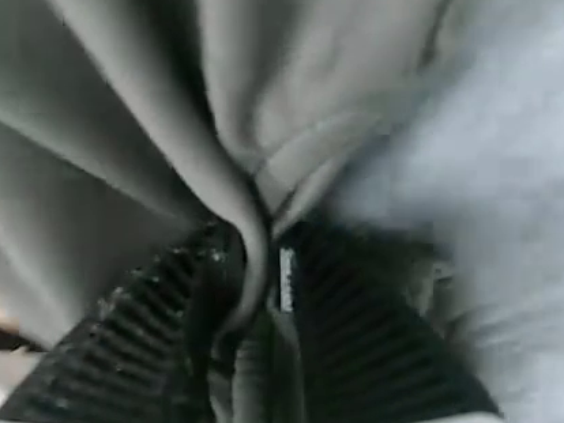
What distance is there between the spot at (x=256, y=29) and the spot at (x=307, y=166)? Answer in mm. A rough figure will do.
28mm

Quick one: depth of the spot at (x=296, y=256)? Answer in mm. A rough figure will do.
121mm

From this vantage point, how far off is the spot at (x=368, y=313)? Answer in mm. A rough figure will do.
103mm

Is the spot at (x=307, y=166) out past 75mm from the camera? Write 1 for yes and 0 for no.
1

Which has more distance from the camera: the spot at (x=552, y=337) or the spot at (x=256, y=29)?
the spot at (x=552, y=337)

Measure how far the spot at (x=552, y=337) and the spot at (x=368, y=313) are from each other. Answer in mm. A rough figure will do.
58mm

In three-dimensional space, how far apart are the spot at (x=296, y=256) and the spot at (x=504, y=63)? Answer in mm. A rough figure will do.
52mm

